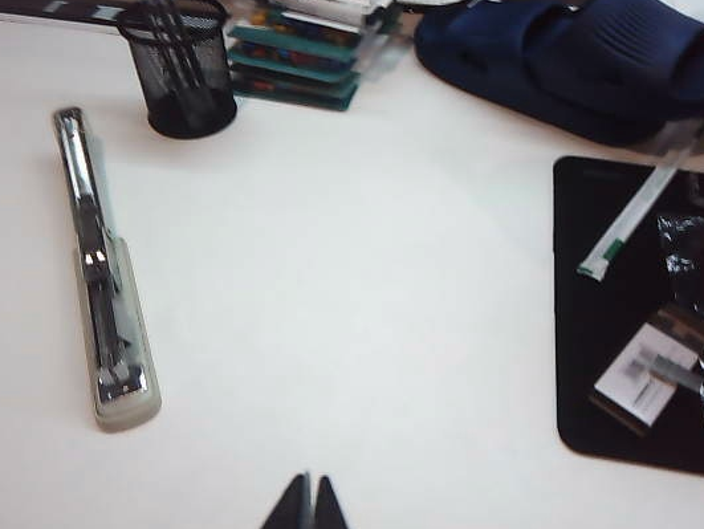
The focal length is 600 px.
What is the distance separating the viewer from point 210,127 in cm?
55.9

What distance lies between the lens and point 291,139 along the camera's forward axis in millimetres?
559

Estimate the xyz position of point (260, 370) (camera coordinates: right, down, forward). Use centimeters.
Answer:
(-6.0, 6.9, 39.7)

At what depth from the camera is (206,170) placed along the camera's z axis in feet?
1.74

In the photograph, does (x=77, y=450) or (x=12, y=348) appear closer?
(x=77, y=450)

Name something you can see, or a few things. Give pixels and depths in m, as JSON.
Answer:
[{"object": "black mat", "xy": [626, 313], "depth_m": 0.423}, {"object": "stapler", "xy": [104, 288], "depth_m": 0.407}, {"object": "pen cup", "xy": [182, 62], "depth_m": 0.510}]

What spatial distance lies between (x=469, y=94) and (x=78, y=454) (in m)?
0.47

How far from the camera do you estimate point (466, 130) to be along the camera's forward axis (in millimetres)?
569

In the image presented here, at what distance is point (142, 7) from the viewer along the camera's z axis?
0.52 meters

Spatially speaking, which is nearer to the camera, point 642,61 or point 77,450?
point 77,450

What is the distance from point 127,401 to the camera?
14.68 inches

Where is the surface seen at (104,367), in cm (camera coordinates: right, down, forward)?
(-15.2, 6.3, 37.6)

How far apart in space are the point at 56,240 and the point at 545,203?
39.3 cm

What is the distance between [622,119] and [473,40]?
16.0 centimetres

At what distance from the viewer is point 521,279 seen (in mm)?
448

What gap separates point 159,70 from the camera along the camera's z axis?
51.7 centimetres

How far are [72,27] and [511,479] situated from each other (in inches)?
26.04

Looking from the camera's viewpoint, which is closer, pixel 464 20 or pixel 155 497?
pixel 155 497
